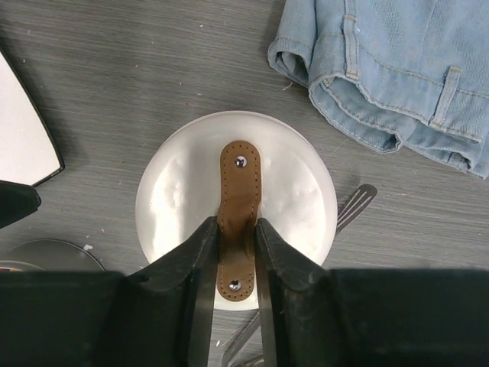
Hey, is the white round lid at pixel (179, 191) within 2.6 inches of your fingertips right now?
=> yep
